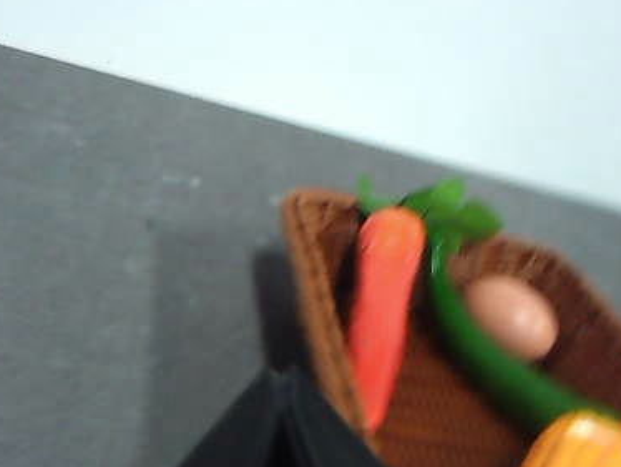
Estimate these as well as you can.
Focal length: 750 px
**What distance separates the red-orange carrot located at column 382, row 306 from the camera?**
Depth: 392 mm.

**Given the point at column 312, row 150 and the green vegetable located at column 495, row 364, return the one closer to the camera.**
The green vegetable located at column 495, row 364, I think.

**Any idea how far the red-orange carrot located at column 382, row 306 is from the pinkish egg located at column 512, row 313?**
Somewhere around 97 mm.

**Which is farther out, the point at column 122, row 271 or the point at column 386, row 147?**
The point at column 386, row 147.

